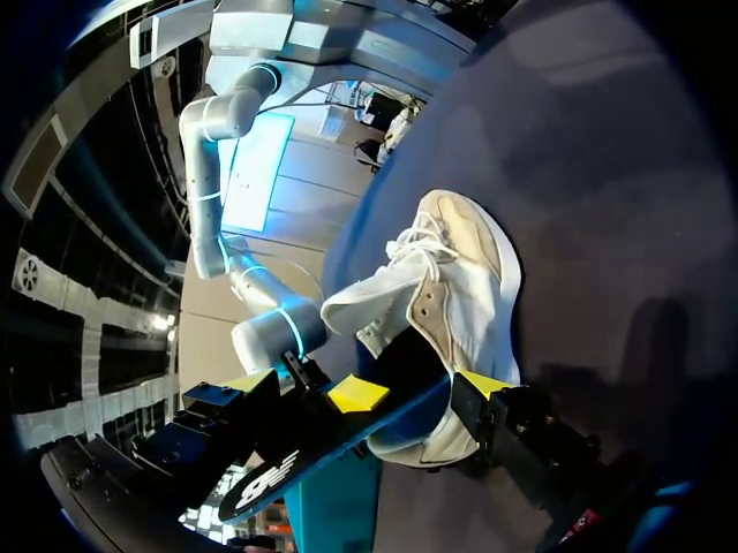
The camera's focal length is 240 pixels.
[request] Depth reading at the surface at (x=331, y=485) (metres)? Round it.
[reply] about 0.3 metres
[request] Say whether the surface at (x=533, y=289) sits closer to the lens than the surface at (x=296, y=229) does.
[reply] yes
[request] Need to know the nearer one: the surface at (x=430, y=308) or the surface at (x=173, y=164).
[reply] the surface at (x=430, y=308)
[request] The surface at (x=317, y=93) is how far from the camera (metres)? Round it.
[reply] about 2.2 metres
[request] what depth is the surface at (x=211, y=363) at
In metres, please. Round it.
[reply] about 1.9 metres
